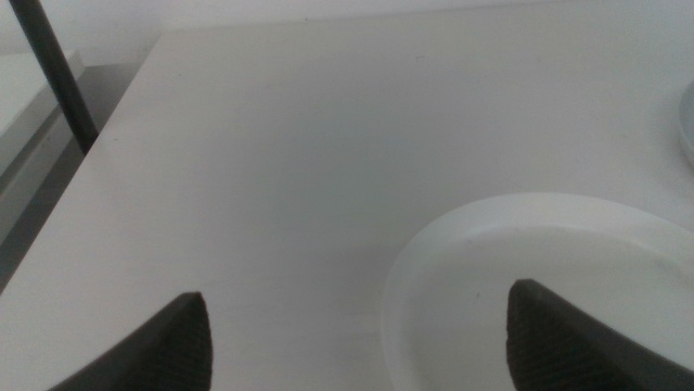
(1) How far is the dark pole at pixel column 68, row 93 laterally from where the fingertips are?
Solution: Around 0.222 m left.
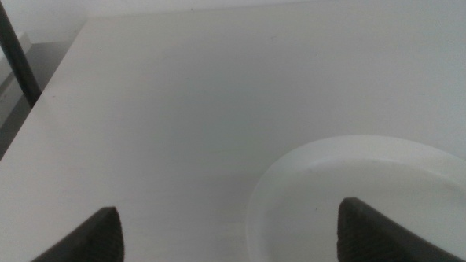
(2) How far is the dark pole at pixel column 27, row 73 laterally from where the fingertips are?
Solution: Around 0.221 m left.
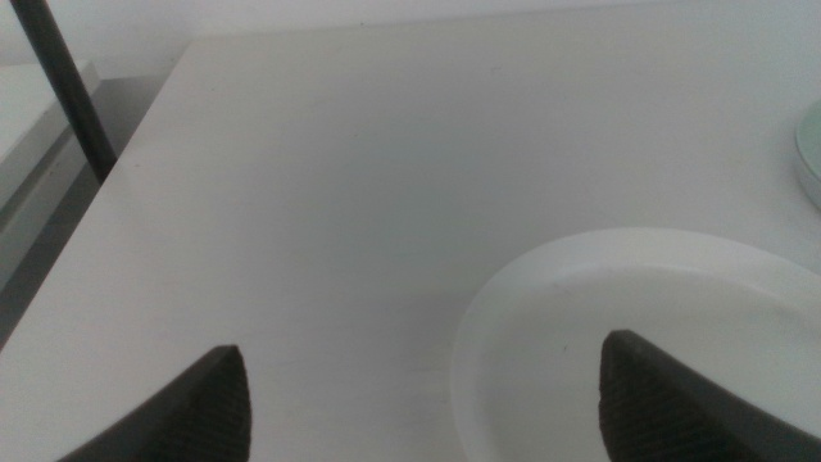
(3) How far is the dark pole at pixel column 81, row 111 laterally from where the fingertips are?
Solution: Around 0.222 m left.
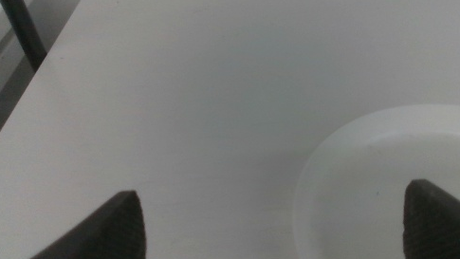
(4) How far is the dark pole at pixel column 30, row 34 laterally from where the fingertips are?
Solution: Around 0.220 m left.
